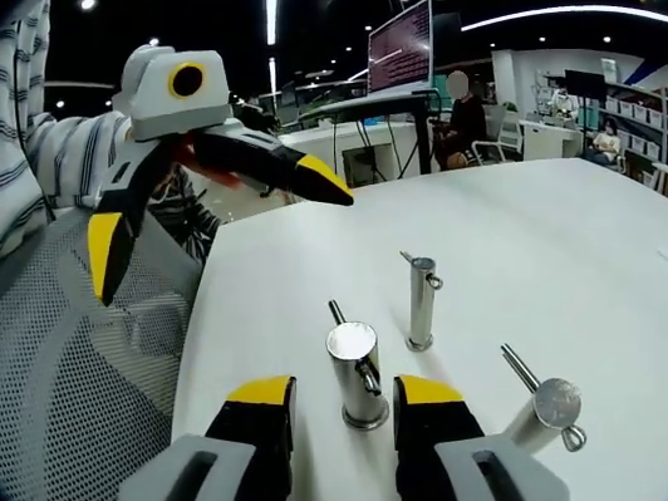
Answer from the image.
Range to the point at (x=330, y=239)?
That's 322mm.
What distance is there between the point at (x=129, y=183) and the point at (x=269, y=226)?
Just about 282mm.
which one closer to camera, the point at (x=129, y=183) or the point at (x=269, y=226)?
Going with the point at (x=129, y=183).
